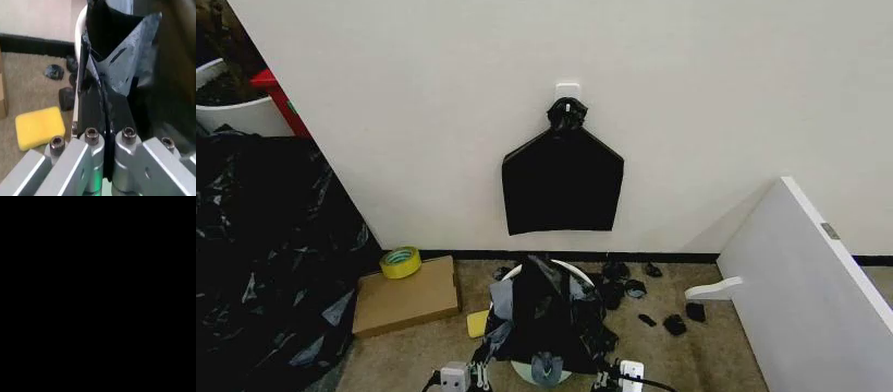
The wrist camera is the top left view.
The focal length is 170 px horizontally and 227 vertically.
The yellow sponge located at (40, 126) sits 0.417 meters from the camera.
